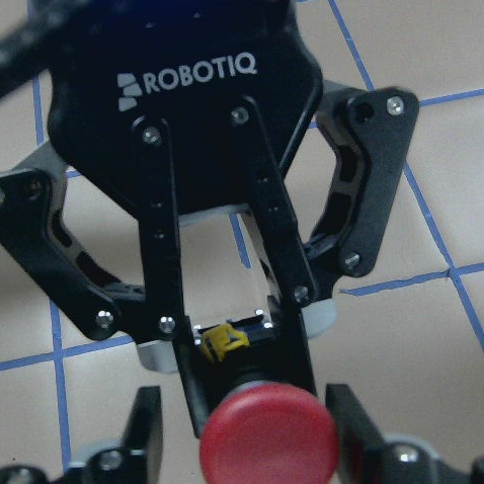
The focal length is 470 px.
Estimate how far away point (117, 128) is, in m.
0.14
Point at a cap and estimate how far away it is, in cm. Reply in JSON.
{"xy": [268, 438], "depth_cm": 13.3}
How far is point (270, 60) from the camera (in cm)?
13.6
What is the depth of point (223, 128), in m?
0.14
